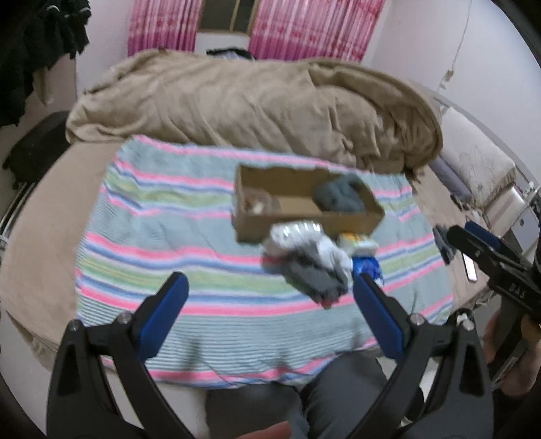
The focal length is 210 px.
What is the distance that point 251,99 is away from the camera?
1.543ft

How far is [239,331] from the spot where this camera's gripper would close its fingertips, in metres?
0.137

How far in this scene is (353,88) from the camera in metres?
0.488

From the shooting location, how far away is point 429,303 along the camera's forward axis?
1.049ft

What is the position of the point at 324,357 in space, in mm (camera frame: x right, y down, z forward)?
(77, 192, 234)

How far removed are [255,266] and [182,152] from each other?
293 mm

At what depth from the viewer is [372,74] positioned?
0.425m

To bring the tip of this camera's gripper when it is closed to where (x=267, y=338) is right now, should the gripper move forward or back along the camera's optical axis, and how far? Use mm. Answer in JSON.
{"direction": "forward", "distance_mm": 92}

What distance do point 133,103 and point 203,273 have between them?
19.30 inches

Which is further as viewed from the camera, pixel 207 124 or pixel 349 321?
pixel 207 124

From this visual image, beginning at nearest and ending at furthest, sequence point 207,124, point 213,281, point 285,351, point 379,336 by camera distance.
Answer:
point 379,336 < point 285,351 < point 213,281 < point 207,124

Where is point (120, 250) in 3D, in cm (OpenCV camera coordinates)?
(-22.0, 4.6, 24.7)

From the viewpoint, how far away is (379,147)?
0.535 metres

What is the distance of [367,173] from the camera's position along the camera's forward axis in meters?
0.540

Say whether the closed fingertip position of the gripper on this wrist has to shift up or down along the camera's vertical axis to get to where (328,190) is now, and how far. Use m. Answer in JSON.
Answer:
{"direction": "up", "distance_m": 0.088}

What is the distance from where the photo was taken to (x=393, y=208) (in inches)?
20.11

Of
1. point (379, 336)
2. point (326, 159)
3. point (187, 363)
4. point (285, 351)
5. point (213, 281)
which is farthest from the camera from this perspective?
point (326, 159)

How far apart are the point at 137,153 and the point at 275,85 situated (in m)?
0.411

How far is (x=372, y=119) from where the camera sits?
475 millimetres

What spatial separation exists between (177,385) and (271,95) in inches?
23.93

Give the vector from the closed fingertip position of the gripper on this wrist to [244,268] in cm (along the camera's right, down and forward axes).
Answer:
(-3.3, 3.4, 15.0)

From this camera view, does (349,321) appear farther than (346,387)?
Yes

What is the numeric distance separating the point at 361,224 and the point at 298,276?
0.151m

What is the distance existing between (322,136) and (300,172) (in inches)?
6.69

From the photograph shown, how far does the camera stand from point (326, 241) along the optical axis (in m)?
0.282

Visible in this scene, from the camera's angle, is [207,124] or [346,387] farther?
[207,124]

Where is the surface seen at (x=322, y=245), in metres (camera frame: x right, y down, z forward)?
(0.072, 0.036, 0.272)
